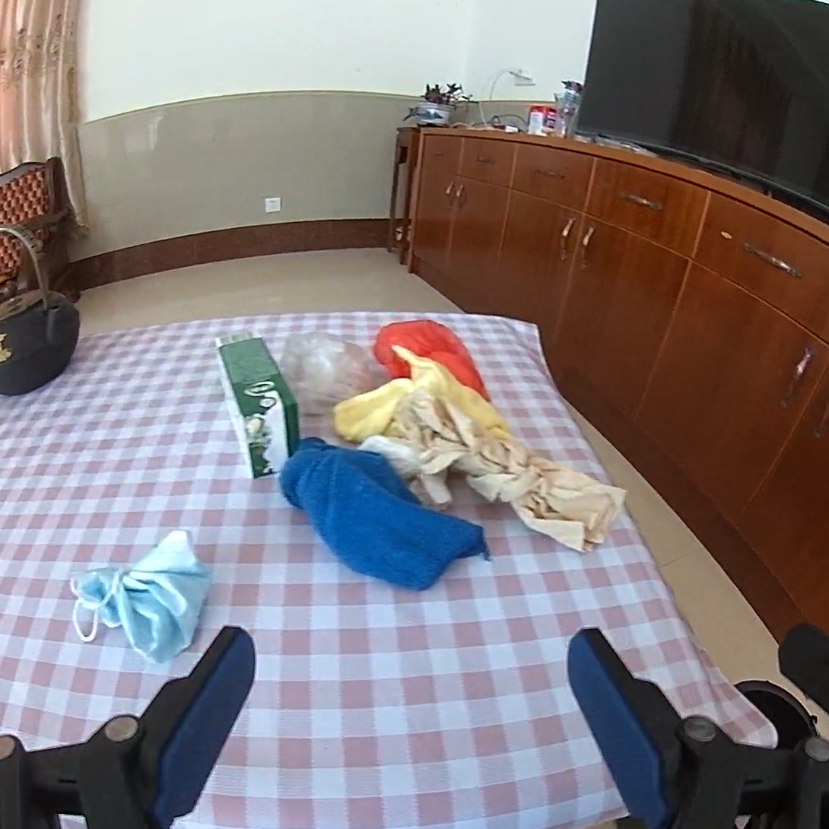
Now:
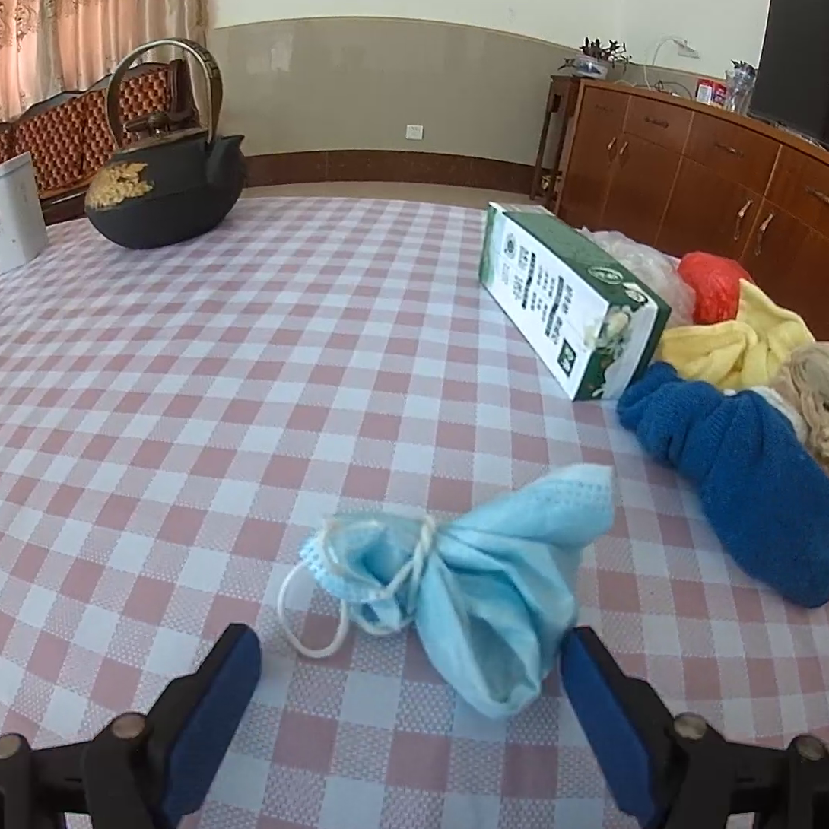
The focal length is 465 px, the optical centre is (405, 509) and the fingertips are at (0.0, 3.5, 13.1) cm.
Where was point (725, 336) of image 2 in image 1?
[387, 395]
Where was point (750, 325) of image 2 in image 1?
[411, 379]
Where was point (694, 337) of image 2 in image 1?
[360, 404]
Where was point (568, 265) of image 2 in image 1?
[233, 388]
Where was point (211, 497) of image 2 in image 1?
[50, 572]
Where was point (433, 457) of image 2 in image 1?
[156, 533]
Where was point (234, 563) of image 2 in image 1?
[59, 603]
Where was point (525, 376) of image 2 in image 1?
[227, 467]
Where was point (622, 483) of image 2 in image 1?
[268, 529]
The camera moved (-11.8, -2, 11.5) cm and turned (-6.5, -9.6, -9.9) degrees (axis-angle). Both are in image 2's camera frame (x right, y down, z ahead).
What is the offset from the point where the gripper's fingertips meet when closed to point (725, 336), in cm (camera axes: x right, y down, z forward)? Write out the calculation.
Same point in image 1: (387, 395)
Lens distortion: too large to triangulate
Depth by eye ≈ 19.9 cm
Right of the camera ≈ 17.7 cm
Down from the camera ≈ -9.5 cm
Offset = (right, down, depth) − fingertips = (17.7, -9.5, 19.9) − (0.0, 3.5, 13.1) = (17.7, -13.0, 6.8) cm
Is that point where the fingertips would close? no
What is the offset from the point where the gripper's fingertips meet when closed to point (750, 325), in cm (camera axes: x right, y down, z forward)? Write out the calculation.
Same point in image 1: (411, 379)
Lens distortion: too large to triangulate
Depth by eye ≈ 19.8 cm
Right of the camera ≈ 19.9 cm
Down from the camera ≈ -10.6 cm
Offset = (right, down, depth) − fingertips = (19.9, -10.6, 19.8) − (0.0, 3.5, 13.1) = (19.9, -14.1, 6.7) cm
Is that point where the fingertips would close? no
